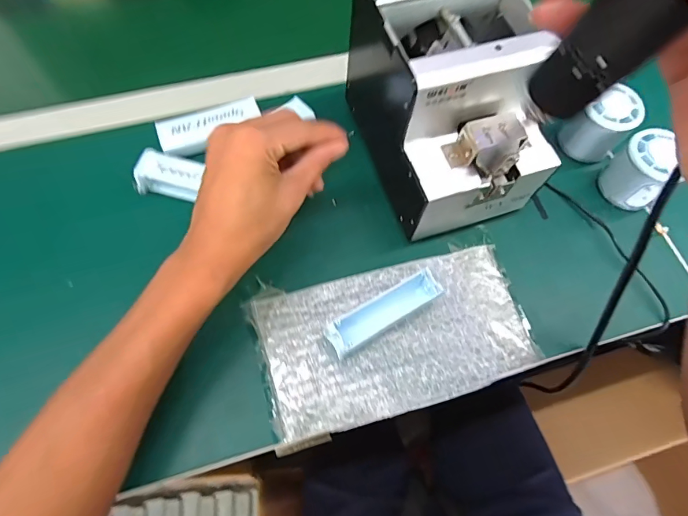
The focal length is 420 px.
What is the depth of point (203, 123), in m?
0.41
